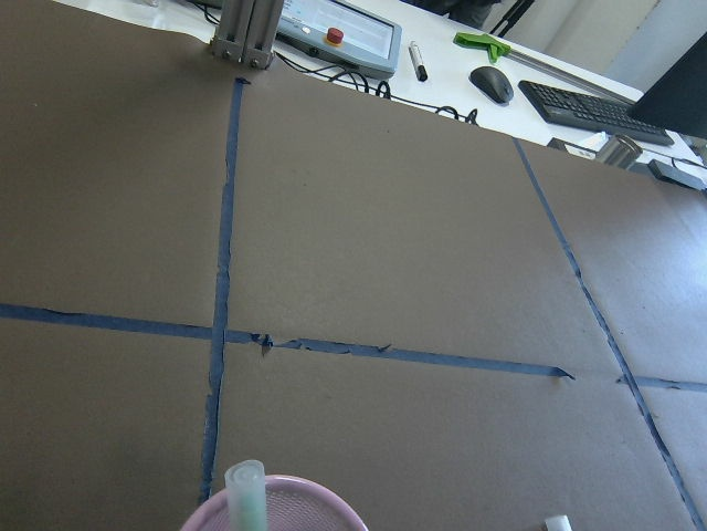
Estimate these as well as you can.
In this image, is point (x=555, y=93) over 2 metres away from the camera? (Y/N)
N.
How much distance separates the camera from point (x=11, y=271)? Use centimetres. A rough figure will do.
Approximately 34 centimetres.
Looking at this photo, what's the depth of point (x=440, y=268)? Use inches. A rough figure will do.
Approximately 20 inches.
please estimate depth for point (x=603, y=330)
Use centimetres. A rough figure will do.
Approximately 54 centimetres.
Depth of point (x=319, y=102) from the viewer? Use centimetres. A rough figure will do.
Approximately 62 centimetres.
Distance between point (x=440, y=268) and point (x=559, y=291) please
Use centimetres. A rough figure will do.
Approximately 15 centimetres.
